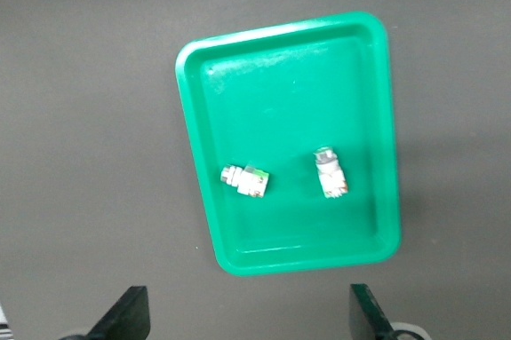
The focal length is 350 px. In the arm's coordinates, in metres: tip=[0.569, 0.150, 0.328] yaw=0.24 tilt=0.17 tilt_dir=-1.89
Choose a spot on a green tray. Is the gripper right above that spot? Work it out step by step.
Green tray: pixel (198, 67)
Going straight down, the gripper lands at: (286, 166)
Error right in the image ≈ -0.115 m
Error up in the image ≈ 0.137 m
Image right, in the arm's axes = (cos(yaw), sin(yaw)) = (cos(0.24), sin(0.24)) = (0.971, 0.238)
Image up, in the arm's axes = (-sin(yaw), cos(yaw)) = (-0.238, 0.971)
Move = error right * image right + error up * image up = -0.115 * (0.971, 0.238) + 0.137 * (-0.238, 0.971) = (-0.144, 0.106) m
Target = tip + move = (0.569, 0.150) + (-0.144, 0.106) = (0.425, 0.256) m
Distance to move = sqrt((-0.144)^2 + 0.106^2) = 0.179 m
Lined up (within 0.02 m)? 0.179 >= 0.02, so no
